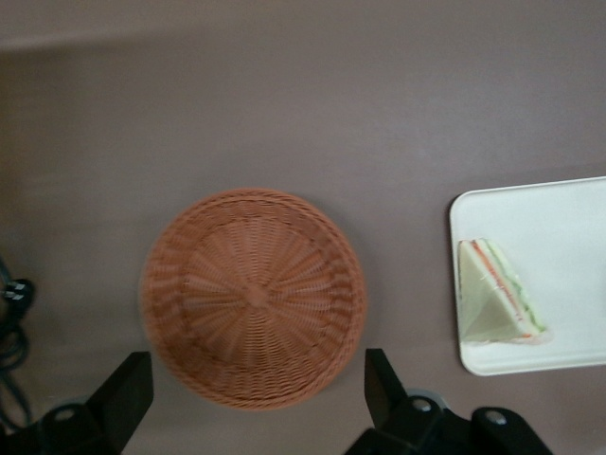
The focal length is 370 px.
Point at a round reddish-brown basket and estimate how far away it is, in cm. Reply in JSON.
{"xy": [250, 295], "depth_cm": 52.2}
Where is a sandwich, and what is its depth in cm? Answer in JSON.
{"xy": [492, 304], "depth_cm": 48.3}
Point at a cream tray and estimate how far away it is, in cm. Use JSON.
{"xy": [558, 209], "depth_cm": 51.3}
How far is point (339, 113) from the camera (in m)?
0.514
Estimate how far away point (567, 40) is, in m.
0.502
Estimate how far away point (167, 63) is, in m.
0.516
